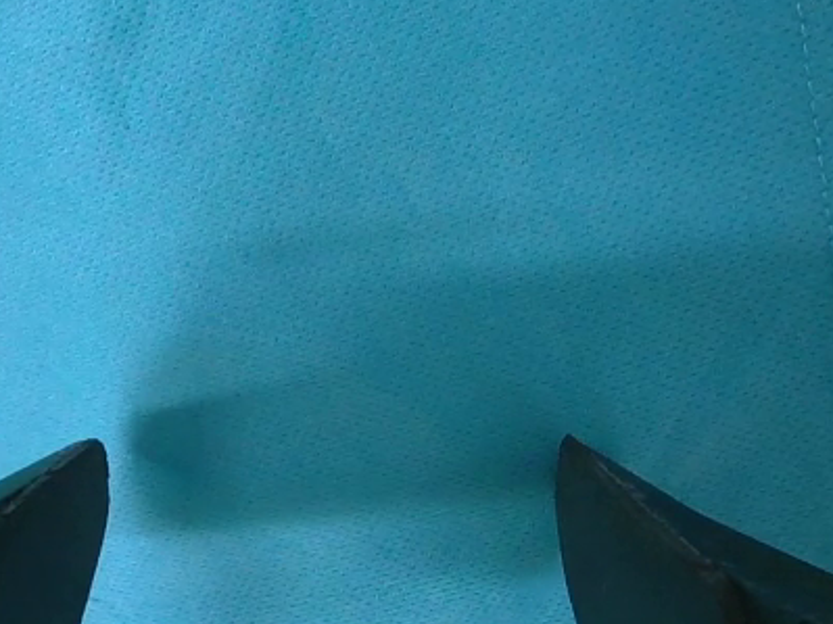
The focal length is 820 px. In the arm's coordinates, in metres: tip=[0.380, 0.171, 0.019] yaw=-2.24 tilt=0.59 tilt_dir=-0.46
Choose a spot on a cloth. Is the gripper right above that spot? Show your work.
Cloth: at (324, 188)
Going straight down, the gripper lands at: (332, 453)
Gap right in the image ≈ -0.001 m
Gap up in the image ≈ 0.049 m
Image right, in the arm's axes = (cos(yaw), sin(yaw)) = (cos(-2.24), sin(-2.24)) = (-0.620, -0.784)
Image up, in the arm's axes = (-sin(yaw), cos(yaw)) = (0.784, -0.620)
Move = gap right · image right + gap up · image up = -0.001 · (-0.620, -0.784) + 0.049 · (0.784, -0.620) = (0.039, -0.030) m
New position = tip + move = (0.380, 0.171) + (0.039, -0.030) = (0.419, 0.141) m
Length of the move = √(0.039² + (-0.030)²) = 0.049 m
Lined up (within 0.02 m)? 0.049 ≥ 0.02, so no
